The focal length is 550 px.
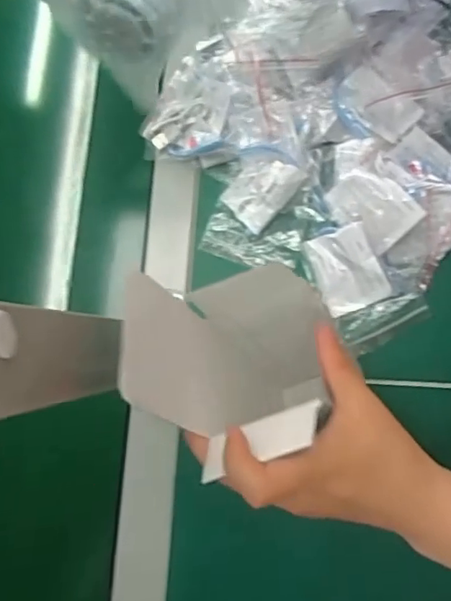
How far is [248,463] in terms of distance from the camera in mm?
285

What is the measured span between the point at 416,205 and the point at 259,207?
0.444 feet

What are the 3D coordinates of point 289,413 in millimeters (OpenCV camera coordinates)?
(36, 56, 305)

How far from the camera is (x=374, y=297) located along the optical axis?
0.47 m

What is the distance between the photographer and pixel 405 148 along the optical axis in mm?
462

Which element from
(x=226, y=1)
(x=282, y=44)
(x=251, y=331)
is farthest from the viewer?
(x=282, y=44)

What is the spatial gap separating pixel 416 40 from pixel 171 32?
11.49 inches

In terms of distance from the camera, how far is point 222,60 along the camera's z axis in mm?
473

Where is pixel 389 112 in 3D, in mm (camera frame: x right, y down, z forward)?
(145, -166, 455)

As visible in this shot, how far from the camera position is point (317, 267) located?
48.2cm

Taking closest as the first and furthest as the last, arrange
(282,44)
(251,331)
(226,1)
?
(226,1), (251,331), (282,44)

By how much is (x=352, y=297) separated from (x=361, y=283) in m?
0.01

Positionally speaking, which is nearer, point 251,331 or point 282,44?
point 251,331

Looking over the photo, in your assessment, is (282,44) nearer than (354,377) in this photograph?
No

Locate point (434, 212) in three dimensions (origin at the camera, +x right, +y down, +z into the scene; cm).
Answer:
(18.1, -7.8, 45.6)

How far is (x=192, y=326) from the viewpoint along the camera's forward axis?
0.35 m

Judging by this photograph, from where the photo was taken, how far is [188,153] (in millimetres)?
497

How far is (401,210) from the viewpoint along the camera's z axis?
1.478 ft

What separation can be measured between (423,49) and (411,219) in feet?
0.56

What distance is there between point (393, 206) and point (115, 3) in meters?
0.28

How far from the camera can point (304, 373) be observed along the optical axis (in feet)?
1.53
